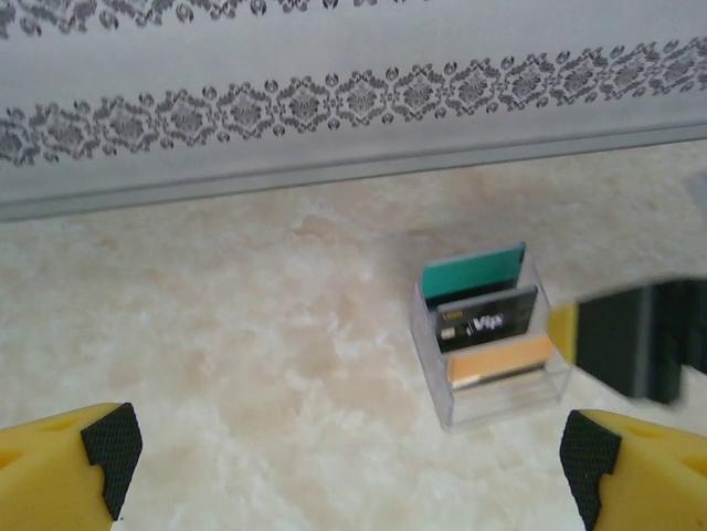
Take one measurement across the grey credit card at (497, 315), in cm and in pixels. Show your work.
Real size ≈ 8.5 cm
Edges: (435, 330), (532, 308)
Size in the image = √((532 - 435)² + (330 - 308)²) = 99 px
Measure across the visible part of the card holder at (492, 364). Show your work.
Real size ≈ 14.1 cm
Edges: (464, 257), (508, 413)
Size in the image = √((508 - 464)² + (413 - 257)²) = 162 px
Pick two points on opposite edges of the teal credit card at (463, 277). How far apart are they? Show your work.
Real size ≈ 8.8 cm
Edges: (422, 289), (521, 261)
Size in the image = √((521 - 422)² + (289 - 261)²) = 103 px
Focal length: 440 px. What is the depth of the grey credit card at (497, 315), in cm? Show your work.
Depth = focal length · real size / size in the image = 440 · 8.5 / 99 = 37.8 cm
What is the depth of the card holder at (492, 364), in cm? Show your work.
Depth = focal length · real size / size in the image = 440 · 14.1 / 162 = 38.3 cm
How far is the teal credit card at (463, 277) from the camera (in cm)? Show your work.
Depth = focal length · real size / size in the image = 440 · 8.8 / 103 = 37.6 cm
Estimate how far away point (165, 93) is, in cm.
41.0
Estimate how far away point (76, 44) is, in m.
0.357
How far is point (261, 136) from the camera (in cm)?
47.3
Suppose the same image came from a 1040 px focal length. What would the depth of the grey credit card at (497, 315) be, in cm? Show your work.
Depth = focal length · real size / size in the image = 1040 · 8.5 / 99 = 89.3 cm
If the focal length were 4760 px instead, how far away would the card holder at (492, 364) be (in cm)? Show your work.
Depth = focal length · real size / size in the image = 4760 · 14.1 / 162 = 414.3 cm
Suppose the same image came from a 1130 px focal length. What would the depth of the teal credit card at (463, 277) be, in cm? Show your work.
Depth = focal length · real size / size in the image = 1130 · 8.8 / 103 = 96.5 cm
